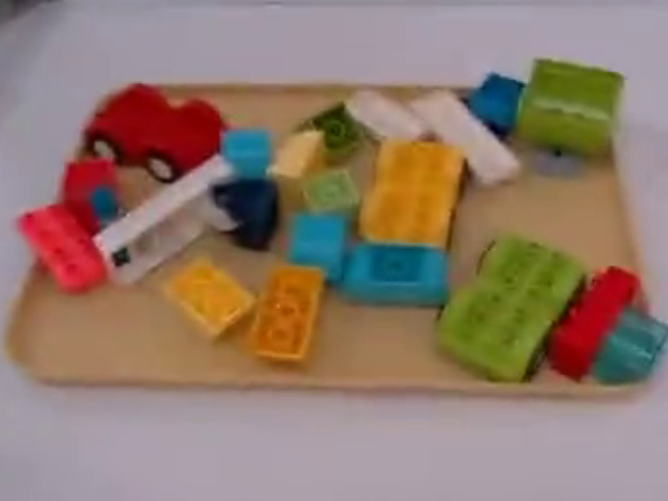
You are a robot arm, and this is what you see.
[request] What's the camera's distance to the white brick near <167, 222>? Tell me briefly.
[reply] Its depth is about 48.4cm.
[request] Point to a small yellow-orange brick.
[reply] <210, 296>
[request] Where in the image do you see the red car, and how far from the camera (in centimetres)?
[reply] <152, 131>, 54.3cm
